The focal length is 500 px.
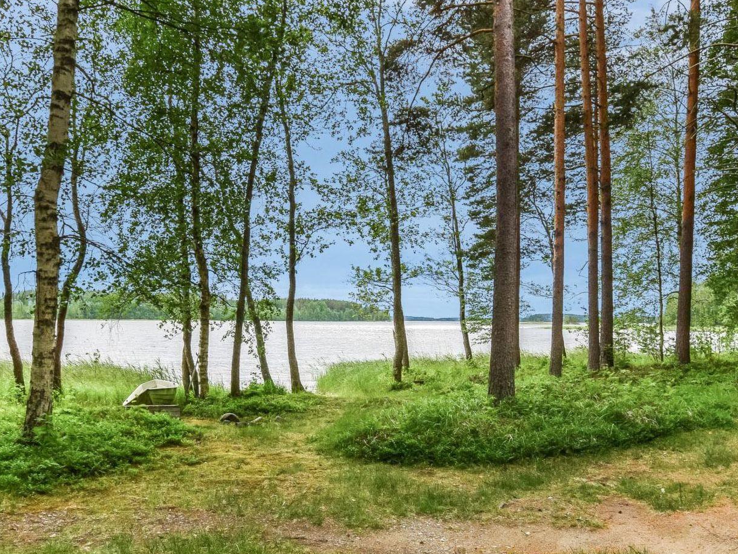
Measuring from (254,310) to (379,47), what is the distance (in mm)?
8701

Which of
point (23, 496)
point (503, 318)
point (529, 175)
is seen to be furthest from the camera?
point (529, 175)

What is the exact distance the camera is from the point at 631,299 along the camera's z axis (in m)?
22.9

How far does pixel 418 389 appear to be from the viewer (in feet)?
48.4

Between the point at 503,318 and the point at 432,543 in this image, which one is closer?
the point at 432,543

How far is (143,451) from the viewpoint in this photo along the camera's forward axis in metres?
7.31

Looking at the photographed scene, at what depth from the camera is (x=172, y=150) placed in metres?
12.4

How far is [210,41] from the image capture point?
39.2ft

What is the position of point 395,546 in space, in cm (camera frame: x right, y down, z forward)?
(23, 247, 429)

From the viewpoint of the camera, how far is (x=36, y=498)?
5.38 metres

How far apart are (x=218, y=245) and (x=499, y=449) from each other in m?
9.13

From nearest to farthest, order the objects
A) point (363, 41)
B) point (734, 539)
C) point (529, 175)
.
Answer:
point (734, 539)
point (363, 41)
point (529, 175)

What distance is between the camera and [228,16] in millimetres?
12112

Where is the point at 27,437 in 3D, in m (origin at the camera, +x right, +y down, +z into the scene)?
(-4.90, 2.32, 6.75)

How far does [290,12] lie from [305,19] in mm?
441

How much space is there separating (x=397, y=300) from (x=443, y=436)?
8667mm

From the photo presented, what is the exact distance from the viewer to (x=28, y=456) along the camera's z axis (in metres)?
6.25

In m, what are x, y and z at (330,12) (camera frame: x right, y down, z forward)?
(-1.09, -6.90, 14.60)

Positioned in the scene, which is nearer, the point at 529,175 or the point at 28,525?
the point at 28,525

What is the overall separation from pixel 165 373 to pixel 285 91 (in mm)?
9498

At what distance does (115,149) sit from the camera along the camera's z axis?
1259cm

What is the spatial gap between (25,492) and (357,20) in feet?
47.7

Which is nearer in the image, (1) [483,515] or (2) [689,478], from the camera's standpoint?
(1) [483,515]
